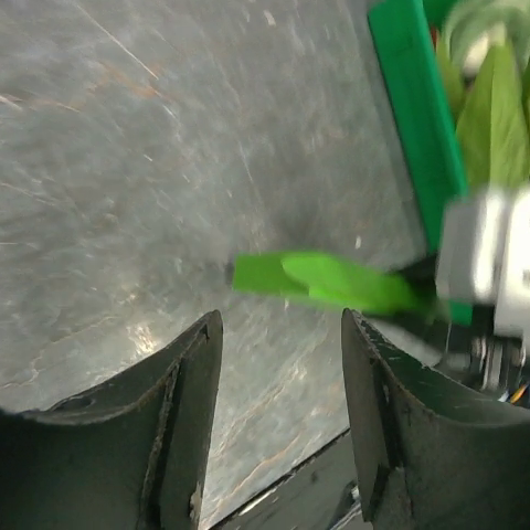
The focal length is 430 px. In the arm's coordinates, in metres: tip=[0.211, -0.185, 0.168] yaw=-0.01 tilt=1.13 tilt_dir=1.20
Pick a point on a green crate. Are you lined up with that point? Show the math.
Green crate: pixel (399, 22)
Going straight down, the gripper lands at: (135, 325)
Offset right in the picture ≈ 0.211 m
Offset up in the picture ≈ 0.274 m
Picture right, in the arm's axes = (cos(yaw), sin(yaw)) = (cos(-0.01), sin(-0.01)) = (1.000, -0.010)
Picture up, in the arm's axes = (-sin(yaw), cos(yaw)) = (0.010, 1.000)
Move = offset right · picture right + offset up · picture up = 0.211 · (1.000, -0.010) + 0.274 · (0.010, 1.000) = (0.214, 0.272) m
Goal = tip + move = (0.211, -0.185) + (0.214, 0.272) = (0.425, 0.087) m
Length of the move = √(0.214² + 0.272²) = 0.346 m
Lined up (within 0.02 m)? 0.346 ≥ 0.02, so no
